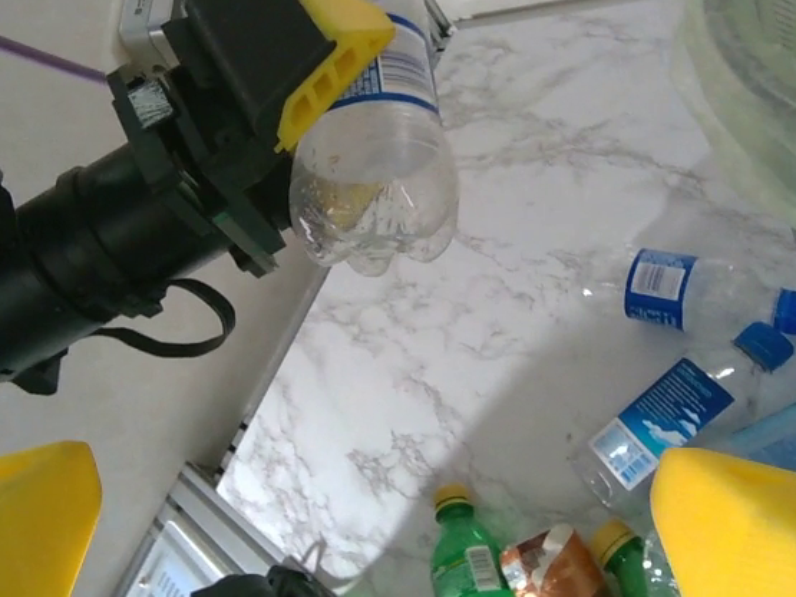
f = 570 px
Input: If the gripper moved a little to the right in this view, would it get closer to the blue cap at pixel column 769, row 349?
Output: Yes
Input: If the blue cap at pixel column 769, row 349 were pushed a little toward the left edge of the frame, would it get farther from the centre?
Output: No
